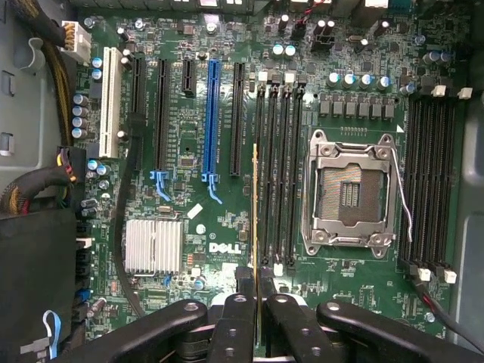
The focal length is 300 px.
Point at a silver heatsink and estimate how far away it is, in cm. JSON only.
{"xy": [154, 246], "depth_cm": 24.2}
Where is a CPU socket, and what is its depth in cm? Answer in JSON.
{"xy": [349, 190], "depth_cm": 24.3}
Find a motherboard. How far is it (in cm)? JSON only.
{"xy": [227, 227], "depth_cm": 24.8}
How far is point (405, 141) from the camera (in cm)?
24.3
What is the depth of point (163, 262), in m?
0.241
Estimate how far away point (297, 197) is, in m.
0.245
